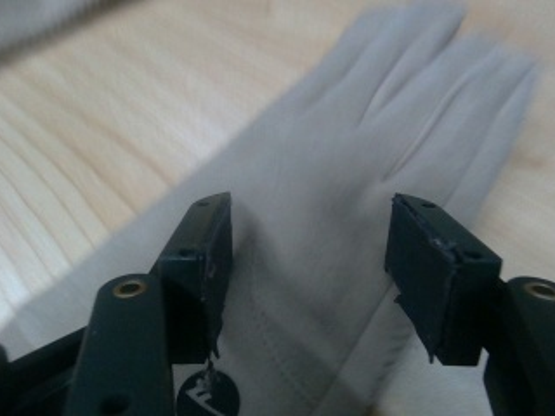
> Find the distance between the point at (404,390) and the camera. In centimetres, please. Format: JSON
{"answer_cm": 9}
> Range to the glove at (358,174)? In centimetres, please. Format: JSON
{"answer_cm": 11}
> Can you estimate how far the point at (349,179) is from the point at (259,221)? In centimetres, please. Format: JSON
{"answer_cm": 3}
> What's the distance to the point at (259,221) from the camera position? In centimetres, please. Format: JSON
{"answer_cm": 10}
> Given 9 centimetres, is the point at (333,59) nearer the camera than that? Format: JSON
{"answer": false}
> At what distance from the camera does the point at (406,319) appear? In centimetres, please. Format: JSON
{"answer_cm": 9}
